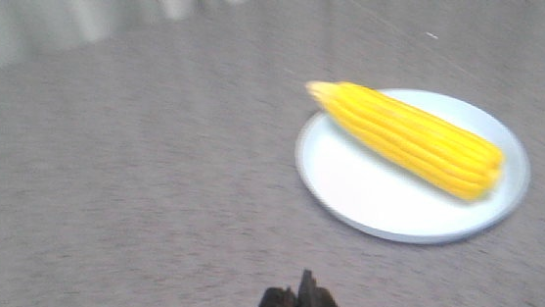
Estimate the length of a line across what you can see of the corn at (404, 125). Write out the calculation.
Actual size ≈ 4.6 cm
Edges: (388, 159), (414, 107)
Apparent size = √((414 − 388)² + (159 − 107)²) = 58 px
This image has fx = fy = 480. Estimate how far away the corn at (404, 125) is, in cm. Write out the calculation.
Depth = focal length × actual size / apparent size = 480 × 4.6 / 58 = 38.1 cm
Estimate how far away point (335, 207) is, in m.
0.36
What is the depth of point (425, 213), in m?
0.37
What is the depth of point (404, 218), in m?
0.37
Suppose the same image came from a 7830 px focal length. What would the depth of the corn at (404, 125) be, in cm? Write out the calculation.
Depth = focal length × actual size / apparent size = 7830 × 4.6 / 58 = 621.0 cm
